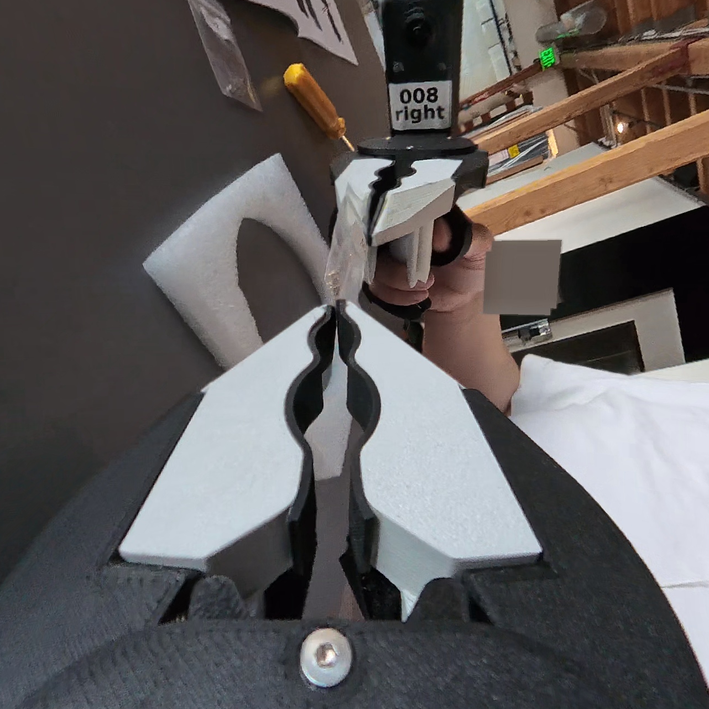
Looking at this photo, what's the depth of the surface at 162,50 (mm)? approximately 184 mm
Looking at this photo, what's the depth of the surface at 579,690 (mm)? approximately 49 mm
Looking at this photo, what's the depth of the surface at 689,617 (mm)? approximately 229 mm
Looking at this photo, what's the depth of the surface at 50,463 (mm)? approximately 101 mm
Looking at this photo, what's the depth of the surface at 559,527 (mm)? approximately 69 mm
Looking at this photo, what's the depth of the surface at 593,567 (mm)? approximately 64 mm
